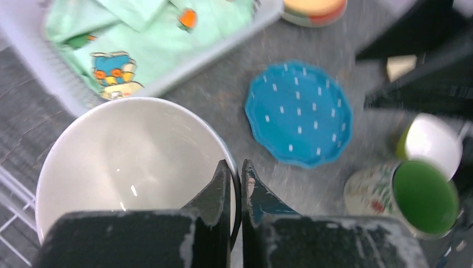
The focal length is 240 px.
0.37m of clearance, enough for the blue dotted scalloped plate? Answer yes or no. yes
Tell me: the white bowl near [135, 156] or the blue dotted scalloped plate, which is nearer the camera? white bowl
